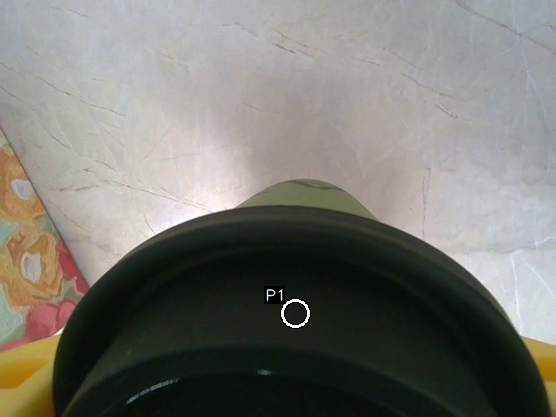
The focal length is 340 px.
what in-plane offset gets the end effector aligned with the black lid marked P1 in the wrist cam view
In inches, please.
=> Translate 0.1 inches to the right and 1.5 inches up.
